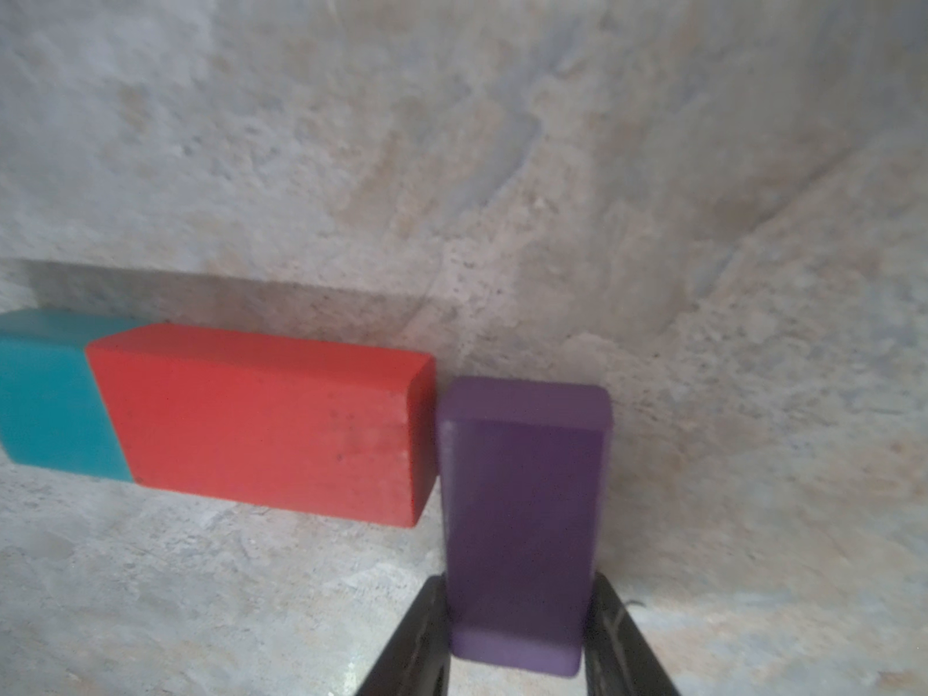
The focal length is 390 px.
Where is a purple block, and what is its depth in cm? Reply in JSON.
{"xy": [526, 501], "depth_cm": 7.2}
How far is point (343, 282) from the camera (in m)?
0.077
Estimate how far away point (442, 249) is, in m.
0.072
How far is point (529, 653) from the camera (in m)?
0.086
